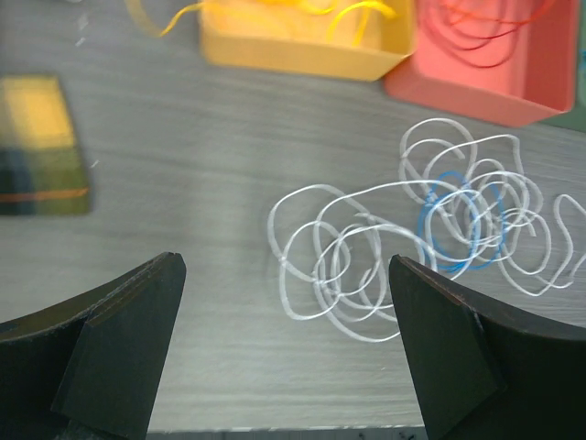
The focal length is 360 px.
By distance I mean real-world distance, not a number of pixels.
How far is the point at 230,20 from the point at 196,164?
13.6 cm

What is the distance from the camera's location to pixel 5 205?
247 millimetres

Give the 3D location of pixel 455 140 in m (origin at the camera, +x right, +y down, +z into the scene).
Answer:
(0.175, -0.088, 0.388)

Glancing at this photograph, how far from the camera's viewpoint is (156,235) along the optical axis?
30.3cm

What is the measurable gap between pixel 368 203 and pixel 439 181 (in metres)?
0.070

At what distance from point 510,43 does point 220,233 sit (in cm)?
39.4

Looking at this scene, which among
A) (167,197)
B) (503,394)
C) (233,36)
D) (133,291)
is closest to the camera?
(503,394)

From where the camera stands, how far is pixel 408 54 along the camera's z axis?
0.309m

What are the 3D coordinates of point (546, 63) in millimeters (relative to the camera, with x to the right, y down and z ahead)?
(274, -172, 387)

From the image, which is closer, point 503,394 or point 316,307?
point 503,394

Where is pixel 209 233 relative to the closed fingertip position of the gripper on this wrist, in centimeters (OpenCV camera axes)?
(-7.1, -0.8, 16.6)

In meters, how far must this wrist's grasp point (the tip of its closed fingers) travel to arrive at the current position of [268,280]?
0.183

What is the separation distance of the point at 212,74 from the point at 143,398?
0.927 feet

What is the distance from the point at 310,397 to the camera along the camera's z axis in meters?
0.334

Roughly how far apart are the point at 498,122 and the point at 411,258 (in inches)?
7.19

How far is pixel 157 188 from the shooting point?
0.305 meters

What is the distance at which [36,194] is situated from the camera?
0.256 m

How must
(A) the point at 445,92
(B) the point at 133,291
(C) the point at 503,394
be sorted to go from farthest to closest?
(A) the point at 445,92
(B) the point at 133,291
(C) the point at 503,394

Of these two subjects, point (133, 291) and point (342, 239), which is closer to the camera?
point (133, 291)

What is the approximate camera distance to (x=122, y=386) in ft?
0.316

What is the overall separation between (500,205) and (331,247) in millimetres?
208

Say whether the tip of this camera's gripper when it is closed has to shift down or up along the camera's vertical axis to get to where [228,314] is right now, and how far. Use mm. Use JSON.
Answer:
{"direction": "down", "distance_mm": 64}

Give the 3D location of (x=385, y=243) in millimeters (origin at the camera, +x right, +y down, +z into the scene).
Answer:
(91, 21, 360)

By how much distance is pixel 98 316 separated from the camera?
0.084 meters

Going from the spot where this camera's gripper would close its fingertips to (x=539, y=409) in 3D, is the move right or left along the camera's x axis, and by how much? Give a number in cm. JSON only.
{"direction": "right", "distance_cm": 4.7}

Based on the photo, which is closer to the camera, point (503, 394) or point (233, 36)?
point (503, 394)

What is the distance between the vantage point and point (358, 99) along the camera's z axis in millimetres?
359
